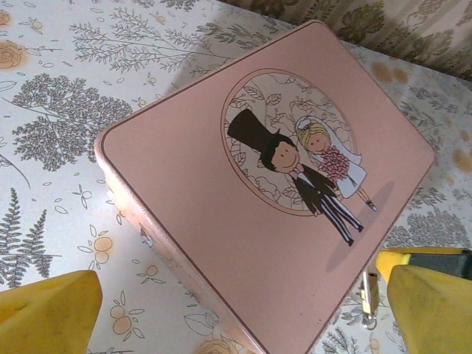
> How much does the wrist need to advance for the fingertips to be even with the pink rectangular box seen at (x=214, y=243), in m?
0.065 m ahead.
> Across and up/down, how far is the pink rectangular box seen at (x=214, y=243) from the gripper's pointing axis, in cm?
Move 1.6 cm left and 3.6 cm down.
